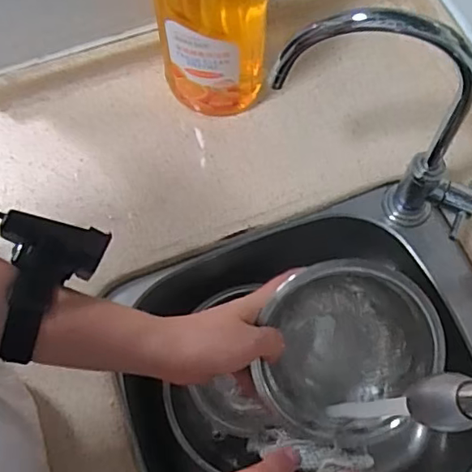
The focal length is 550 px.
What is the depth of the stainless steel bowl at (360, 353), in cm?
46.1
